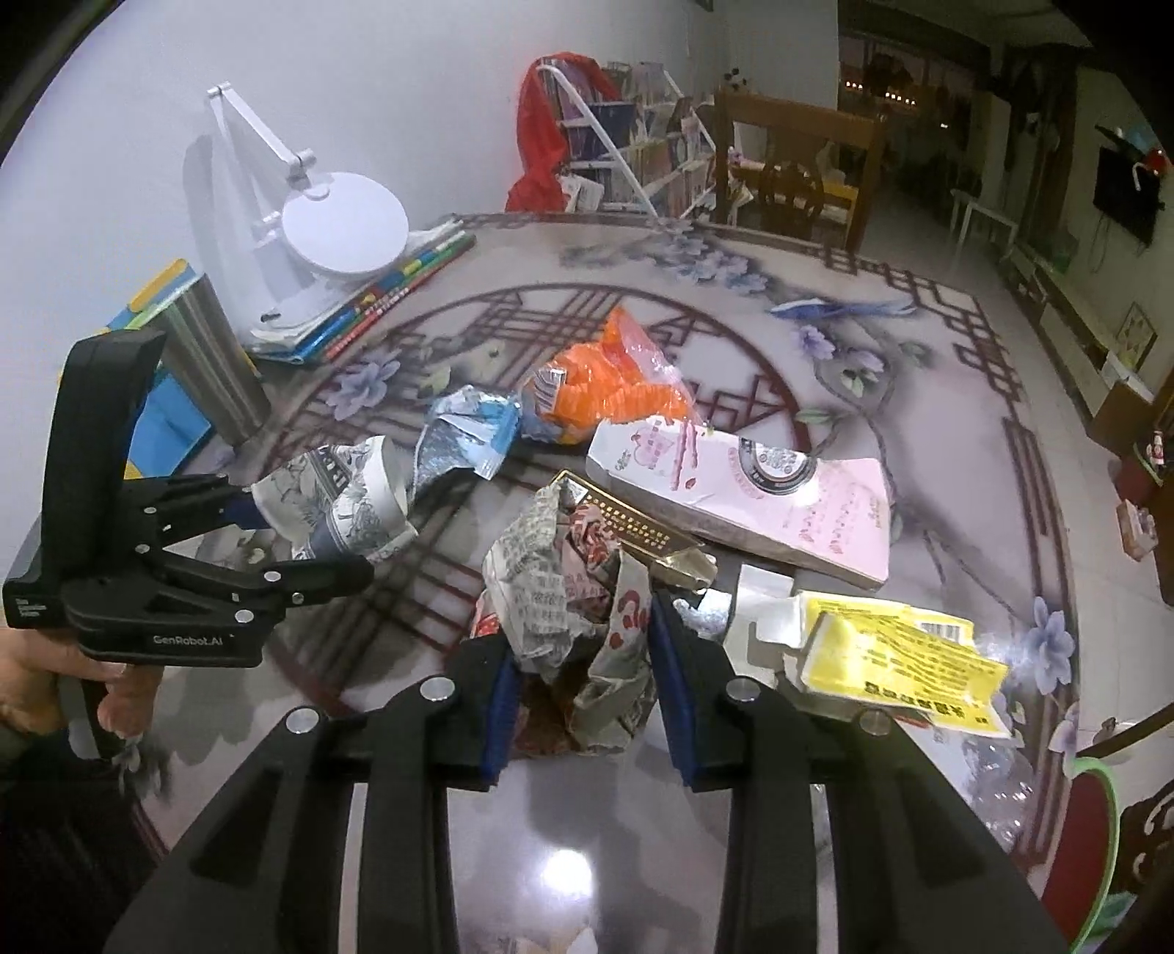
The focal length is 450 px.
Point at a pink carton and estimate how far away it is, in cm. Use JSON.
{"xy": [749, 492], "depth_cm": 20.0}
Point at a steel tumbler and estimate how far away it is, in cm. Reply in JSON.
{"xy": [210, 368], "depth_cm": 29.5}
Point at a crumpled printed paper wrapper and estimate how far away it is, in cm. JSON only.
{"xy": [573, 588], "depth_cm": 9.7}
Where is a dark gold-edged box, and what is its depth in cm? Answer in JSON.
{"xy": [632, 522], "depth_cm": 19.4}
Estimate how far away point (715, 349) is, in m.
0.339
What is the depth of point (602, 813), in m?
0.159
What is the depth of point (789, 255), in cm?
45.2
